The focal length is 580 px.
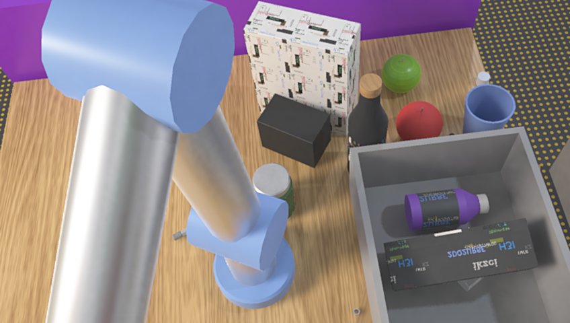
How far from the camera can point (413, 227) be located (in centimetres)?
88.6

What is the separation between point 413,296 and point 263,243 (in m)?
0.290

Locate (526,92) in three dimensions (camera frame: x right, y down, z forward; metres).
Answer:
(0.765, -0.218, 1.838)

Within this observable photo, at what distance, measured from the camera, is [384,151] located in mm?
870

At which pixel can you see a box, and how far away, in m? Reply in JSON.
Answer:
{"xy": [460, 255], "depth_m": 0.792}

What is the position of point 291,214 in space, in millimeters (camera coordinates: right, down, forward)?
(10, 87, 947)

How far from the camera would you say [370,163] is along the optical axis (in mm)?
895

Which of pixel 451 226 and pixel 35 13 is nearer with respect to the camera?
pixel 451 226

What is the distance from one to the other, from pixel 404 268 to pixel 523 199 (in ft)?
0.739

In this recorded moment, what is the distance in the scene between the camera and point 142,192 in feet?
1.334

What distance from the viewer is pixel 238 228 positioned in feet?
2.221

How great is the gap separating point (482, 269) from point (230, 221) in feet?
1.185

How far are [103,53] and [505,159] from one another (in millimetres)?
721

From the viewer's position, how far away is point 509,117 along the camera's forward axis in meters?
0.909

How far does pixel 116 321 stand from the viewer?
0.413m

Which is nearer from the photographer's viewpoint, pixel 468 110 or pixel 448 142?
pixel 448 142

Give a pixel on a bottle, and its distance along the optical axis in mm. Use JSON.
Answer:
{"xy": [443, 208], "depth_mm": 876}

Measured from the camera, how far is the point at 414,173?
93.9 cm

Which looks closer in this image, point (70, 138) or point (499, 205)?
point (499, 205)
